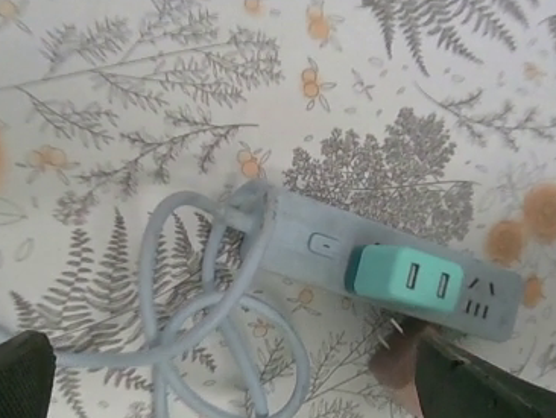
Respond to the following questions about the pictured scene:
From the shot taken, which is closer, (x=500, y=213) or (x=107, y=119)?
(x=107, y=119)

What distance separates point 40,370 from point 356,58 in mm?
292

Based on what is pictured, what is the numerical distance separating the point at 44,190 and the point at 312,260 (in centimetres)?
14.4

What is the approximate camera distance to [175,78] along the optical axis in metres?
0.330

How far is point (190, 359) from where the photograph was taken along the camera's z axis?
316 mm

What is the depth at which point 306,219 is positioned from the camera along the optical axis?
0.321 metres

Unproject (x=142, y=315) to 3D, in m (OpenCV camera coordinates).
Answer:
(-0.072, 0.057, 0.308)

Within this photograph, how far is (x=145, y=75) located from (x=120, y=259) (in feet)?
0.327

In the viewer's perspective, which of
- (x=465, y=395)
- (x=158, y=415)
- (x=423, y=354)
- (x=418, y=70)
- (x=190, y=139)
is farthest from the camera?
(x=418, y=70)

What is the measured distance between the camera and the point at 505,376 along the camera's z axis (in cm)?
11.1

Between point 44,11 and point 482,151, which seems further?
point 482,151

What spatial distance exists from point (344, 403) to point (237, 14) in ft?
0.767

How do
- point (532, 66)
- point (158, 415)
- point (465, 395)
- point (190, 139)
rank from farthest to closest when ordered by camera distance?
point (532, 66)
point (190, 139)
point (158, 415)
point (465, 395)

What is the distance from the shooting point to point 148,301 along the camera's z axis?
308mm

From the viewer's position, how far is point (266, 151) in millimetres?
346

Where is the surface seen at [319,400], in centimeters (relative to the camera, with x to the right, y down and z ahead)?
(2.4, 11.3, 34.4)

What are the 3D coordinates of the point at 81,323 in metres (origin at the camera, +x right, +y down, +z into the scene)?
(-0.102, 0.059, 0.297)

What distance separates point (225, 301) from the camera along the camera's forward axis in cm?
29.4

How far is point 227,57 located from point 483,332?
0.720 ft

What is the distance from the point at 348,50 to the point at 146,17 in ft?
0.401

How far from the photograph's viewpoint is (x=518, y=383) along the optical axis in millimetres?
107

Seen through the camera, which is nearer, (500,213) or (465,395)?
(465,395)

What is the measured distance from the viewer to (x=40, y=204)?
29.5cm
